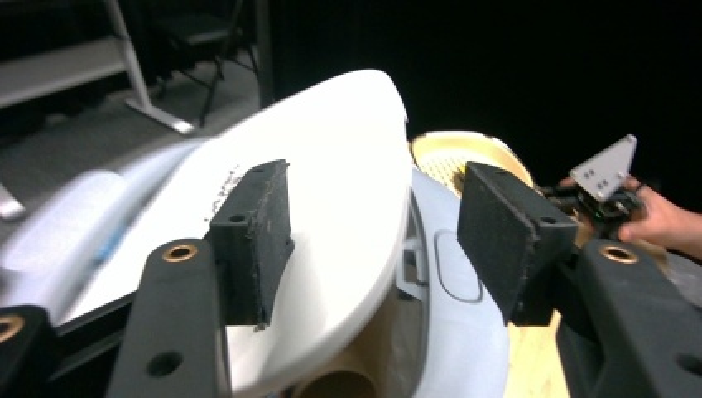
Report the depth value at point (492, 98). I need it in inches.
roughly 34.7 inches
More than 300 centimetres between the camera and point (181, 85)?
no
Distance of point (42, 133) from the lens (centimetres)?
roughly 172.0 centimetres
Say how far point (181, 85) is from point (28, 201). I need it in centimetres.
roughly 103.7 centimetres
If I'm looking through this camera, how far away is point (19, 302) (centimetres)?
roughly 14.1 centimetres
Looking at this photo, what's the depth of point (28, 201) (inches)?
roughly 55.0 inches
